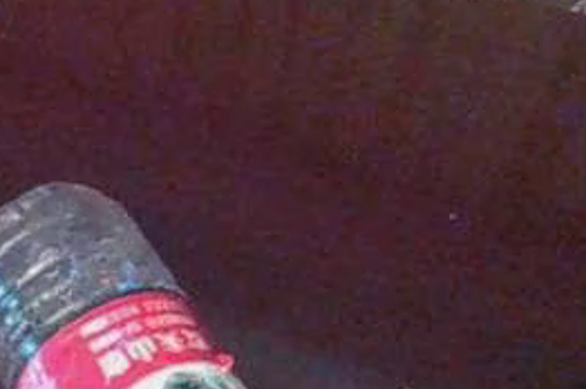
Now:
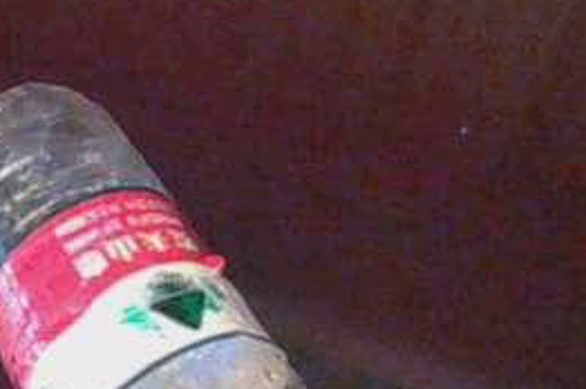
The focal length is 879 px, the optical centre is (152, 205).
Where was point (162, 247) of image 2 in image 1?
[177, 347]
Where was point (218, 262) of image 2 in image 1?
[227, 361]
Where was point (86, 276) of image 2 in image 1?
[109, 374]
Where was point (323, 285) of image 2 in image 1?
[320, 366]
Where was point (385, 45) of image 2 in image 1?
[379, 129]
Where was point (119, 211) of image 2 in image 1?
[138, 312]
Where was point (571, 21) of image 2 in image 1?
[553, 107]
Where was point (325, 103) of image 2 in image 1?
[322, 187]
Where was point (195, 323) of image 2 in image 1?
out of view
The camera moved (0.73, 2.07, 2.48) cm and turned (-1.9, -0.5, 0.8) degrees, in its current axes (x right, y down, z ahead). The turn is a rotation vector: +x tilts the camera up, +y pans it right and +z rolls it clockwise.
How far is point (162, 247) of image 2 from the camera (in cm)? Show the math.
Match in image 1: (177, 347)
Lens distortion: small
Without the rotation = (177, 347) rotated by (1.9, 0.5, -0.8) degrees = (186, 317)
Disparity in y = 317 - 247 = 70 px
Pixels from centre = 317 - 205 = 112 px
Depth = (focal length · move down - pixels from centre · move ahead) / disparity = (879 · 2.07 - 112 · 2.48) / 70 = (1819.53 - 277.76) / 70 = 1541.77 / 70 = 22.0 cm
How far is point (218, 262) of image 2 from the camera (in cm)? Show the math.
Match in image 1: (227, 361)
Lens distortion: small
Without the rotation = (227, 361) rotated by (1.9, 0.5, -0.8) degrees = (236, 330)
Disparity in y = 330 - 262 = 68 px
Pixels from centre = 330 - 205 = 125 px
Depth = (focal length · move down - pixels from centre · move ahead) / disparity = (879 · 2.07 - 125 · 2.48) / 68 = (1819.53 - 310) / 68 = 1509.53 / 68 = 22.2 cm
